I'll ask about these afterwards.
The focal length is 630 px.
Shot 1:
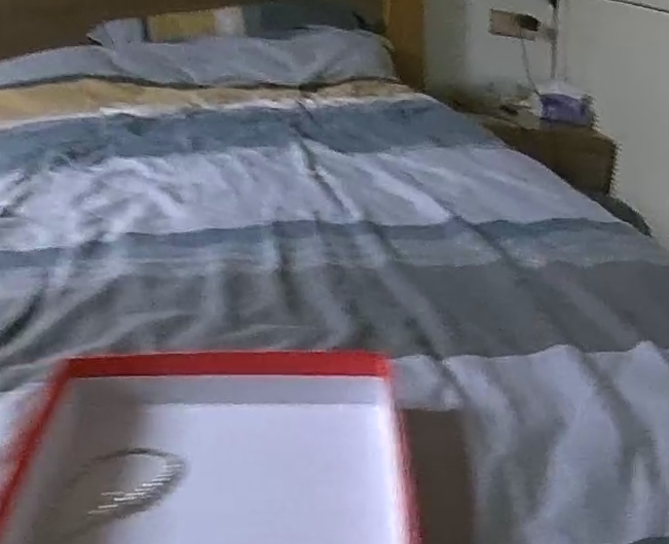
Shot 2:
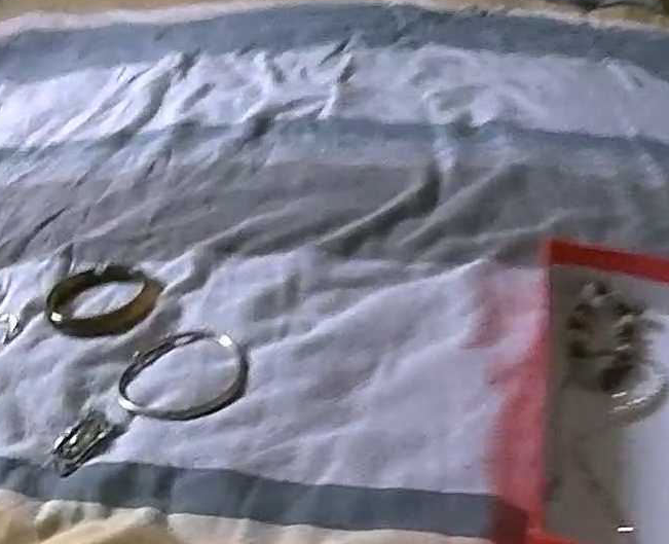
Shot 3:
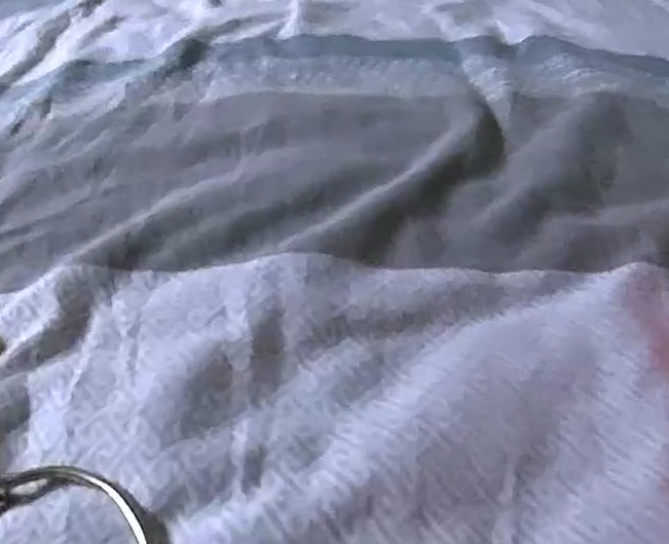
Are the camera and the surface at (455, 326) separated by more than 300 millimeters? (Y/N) N.
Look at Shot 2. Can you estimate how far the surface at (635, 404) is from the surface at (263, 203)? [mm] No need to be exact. 303 millimeters.
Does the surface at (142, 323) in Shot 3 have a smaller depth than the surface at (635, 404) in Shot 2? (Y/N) Y.
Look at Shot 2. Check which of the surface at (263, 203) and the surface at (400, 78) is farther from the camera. The surface at (400, 78).
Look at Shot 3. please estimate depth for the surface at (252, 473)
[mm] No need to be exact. 140 millimeters.
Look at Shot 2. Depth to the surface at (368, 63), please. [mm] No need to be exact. 826 millimeters.
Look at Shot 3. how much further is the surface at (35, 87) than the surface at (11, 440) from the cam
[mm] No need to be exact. 240 millimeters.
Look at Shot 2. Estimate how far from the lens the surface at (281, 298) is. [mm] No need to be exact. 385 millimeters.
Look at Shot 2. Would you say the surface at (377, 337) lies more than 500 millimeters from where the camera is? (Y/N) N.
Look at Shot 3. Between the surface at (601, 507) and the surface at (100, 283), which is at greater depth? The surface at (100, 283).
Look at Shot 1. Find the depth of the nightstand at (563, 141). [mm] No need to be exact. 1707 millimeters.
